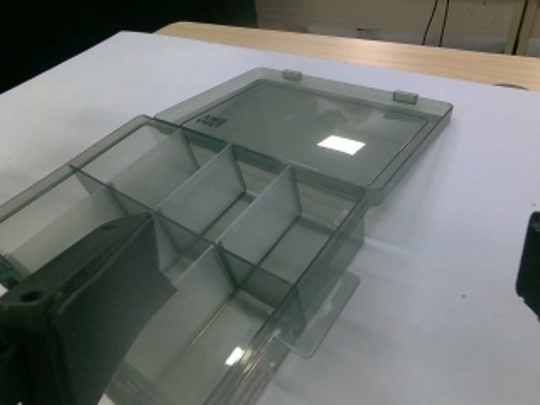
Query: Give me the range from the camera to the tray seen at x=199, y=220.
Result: About 9.3 inches from the camera.
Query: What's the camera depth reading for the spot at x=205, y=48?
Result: 18.5 inches from the camera.
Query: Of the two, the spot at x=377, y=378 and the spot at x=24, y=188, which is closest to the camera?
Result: The spot at x=377, y=378.
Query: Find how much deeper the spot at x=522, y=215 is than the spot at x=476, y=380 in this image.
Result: 2.0 inches behind.
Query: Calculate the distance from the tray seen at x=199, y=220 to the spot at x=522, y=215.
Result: I get 7.6 inches.
